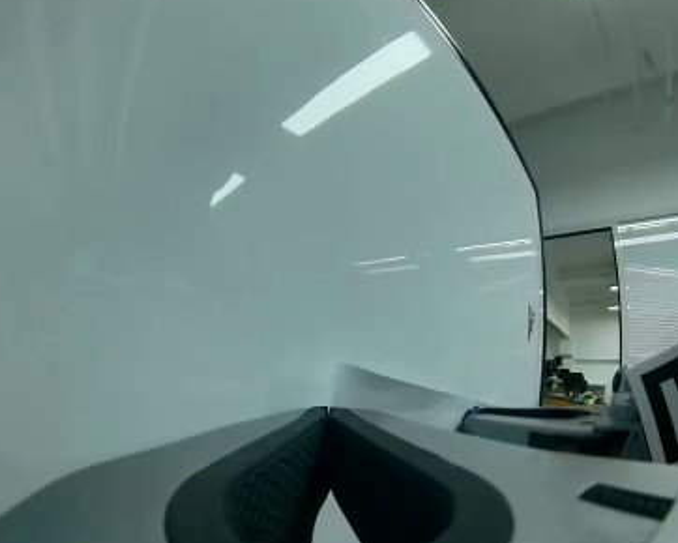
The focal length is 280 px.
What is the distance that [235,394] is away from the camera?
88 millimetres

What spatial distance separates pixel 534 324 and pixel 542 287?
0.123 meters

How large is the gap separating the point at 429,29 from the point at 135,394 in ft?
1.283

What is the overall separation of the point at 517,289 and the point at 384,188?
0.301m

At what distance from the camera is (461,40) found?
1652 mm

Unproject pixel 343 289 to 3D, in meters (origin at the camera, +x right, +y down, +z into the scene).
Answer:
(0.002, 0.008, 0.127)

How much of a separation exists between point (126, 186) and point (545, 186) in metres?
2.962

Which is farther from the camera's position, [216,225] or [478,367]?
[478,367]

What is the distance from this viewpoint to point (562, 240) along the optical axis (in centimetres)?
210.1

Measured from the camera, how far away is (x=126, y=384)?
0.065 meters

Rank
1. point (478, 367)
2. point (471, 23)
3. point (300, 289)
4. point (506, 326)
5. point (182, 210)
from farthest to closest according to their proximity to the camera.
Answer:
point (471, 23) → point (506, 326) → point (478, 367) → point (300, 289) → point (182, 210)

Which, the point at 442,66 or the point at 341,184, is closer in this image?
the point at 341,184

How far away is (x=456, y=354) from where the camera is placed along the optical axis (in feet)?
0.661

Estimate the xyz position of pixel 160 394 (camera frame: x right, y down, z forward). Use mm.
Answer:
(-53, 37, 72)

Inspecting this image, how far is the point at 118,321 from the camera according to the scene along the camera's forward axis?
0.217ft

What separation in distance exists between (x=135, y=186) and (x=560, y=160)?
3.054 meters

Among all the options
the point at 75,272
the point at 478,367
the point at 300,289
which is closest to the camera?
the point at 75,272

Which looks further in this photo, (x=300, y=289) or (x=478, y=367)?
(x=478, y=367)

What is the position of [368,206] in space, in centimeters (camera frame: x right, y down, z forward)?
(1.5, -3.4, 14.4)

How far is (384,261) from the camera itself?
15.0 centimetres

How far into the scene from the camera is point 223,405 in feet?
0.285

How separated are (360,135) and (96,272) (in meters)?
0.136

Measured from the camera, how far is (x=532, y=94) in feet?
6.533
